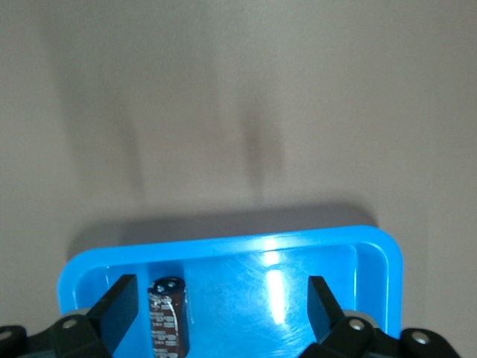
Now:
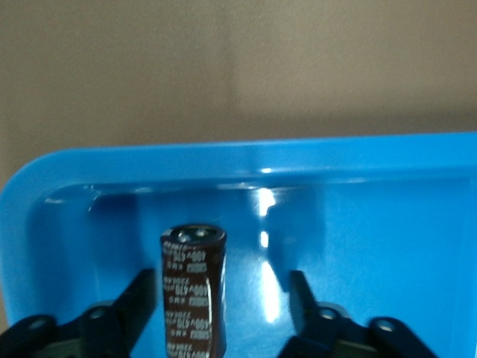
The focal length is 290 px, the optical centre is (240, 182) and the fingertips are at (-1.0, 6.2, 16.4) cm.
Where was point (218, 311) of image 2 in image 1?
[182, 329]
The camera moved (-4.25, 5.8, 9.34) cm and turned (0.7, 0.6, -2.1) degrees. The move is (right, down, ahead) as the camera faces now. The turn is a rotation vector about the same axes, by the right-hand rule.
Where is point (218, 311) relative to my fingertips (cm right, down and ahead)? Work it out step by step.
Match in image 1: (182, 329)
Lens distortion: small
With the camera's turn undone = (182, 329) rotated by (-0.7, -0.6, 2.1) degrees = (173, 332)
Parallax in x = 173 - 218 = -45 px
Pixels from centre = 173 - 240 = -67 px
Depth = (focal length · move right - pixels from centre · move ahead) / parallax = (290 · (-4.25) - (-67) · 9.34) / (-45) = (-1232.5 - (-625.78)) / (-45) = -606.72 / (-45) = 13.5 cm
Right of the camera = (x - centre x) · depth / focal length = (218 - 240) · 13.5 / 290 = -1.0 cm
Down from the camera = (y - centre y) · depth / focal length = (311 - 182) · 13.5 / 290 = 6.0 cm
From the fingertips = (right, down, depth) - fingertips = (-1.0, 6.0, 13.5) - (-1.0, 6.2, 16.4) = (0.0, -0.2, -2.9) cm
Between the fingers? maybe
